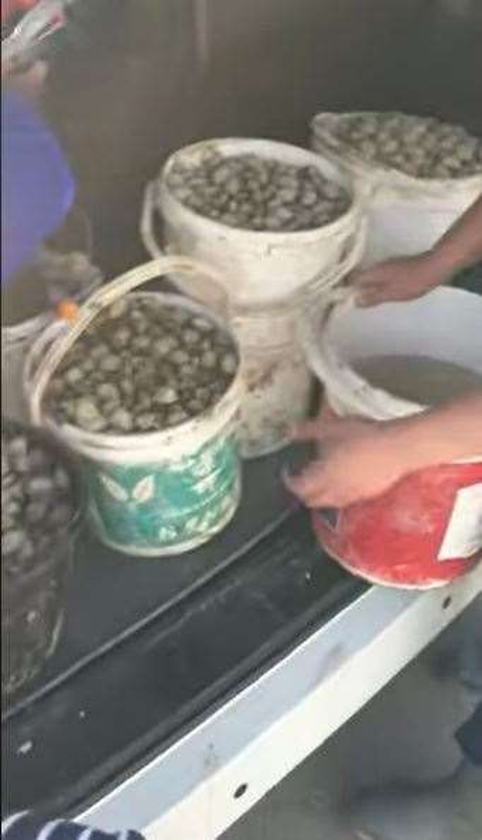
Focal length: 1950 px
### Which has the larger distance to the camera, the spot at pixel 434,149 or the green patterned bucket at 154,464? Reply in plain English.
From the camera's viewpoint, the farther of the spot at pixel 434,149 and the green patterned bucket at 154,464 is the spot at pixel 434,149.

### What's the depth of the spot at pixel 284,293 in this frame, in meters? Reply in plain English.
The camera sees the spot at pixel 284,293 at a depth of 2.839 meters.

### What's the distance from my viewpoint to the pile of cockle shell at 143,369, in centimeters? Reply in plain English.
The estimated depth of the pile of cockle shell at 143,369 from the camera is 259.7 centimeters.

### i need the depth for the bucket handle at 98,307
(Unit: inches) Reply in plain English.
The bucket handle at 98,307 is at a depth of 95.6 inches.

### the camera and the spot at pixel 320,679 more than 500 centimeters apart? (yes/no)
No.

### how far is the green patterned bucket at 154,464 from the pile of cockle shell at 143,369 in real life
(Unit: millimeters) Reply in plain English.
The distance of the pile of cockle shell at 143,369 from the green patterned bucket at 154,464 is about 137 millimeters.

